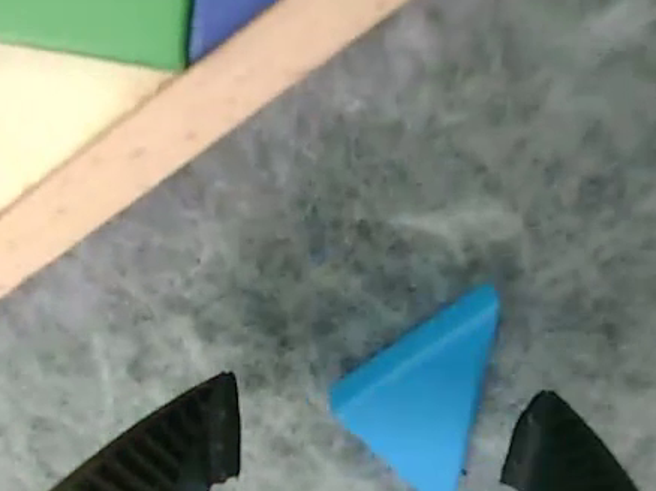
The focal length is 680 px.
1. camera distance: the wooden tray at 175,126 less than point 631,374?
Yes.
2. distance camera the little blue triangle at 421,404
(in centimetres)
About 12.2 centimetres.
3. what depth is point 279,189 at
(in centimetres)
About 11.3 centimetres.
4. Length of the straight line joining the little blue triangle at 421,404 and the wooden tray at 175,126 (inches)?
About 2.5 inches.
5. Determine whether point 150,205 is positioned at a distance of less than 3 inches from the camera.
No.
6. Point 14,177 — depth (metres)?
About 0.109 metres.
